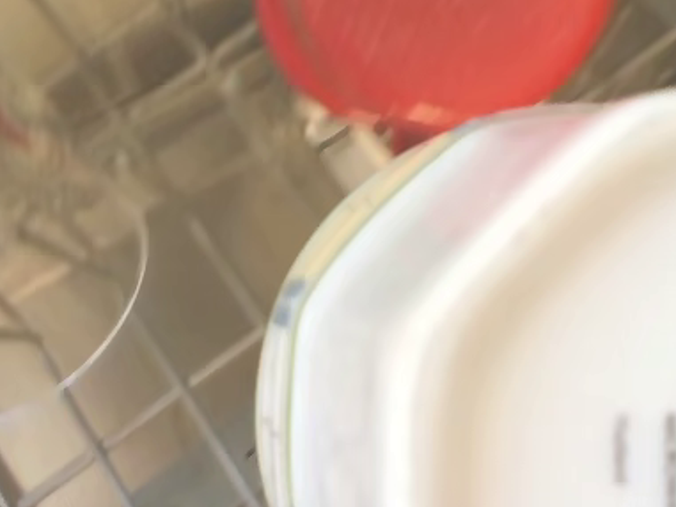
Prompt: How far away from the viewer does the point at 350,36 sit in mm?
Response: about 259 millimeters

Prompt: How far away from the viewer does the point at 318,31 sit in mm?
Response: about 259 millimeters

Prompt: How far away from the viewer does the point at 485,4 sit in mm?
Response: about 259 millimeters

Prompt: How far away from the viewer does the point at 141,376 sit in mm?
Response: about 611 millimeters

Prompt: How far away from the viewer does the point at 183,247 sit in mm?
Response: about 627 millimeters

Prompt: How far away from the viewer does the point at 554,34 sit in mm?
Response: about 262 millimeters

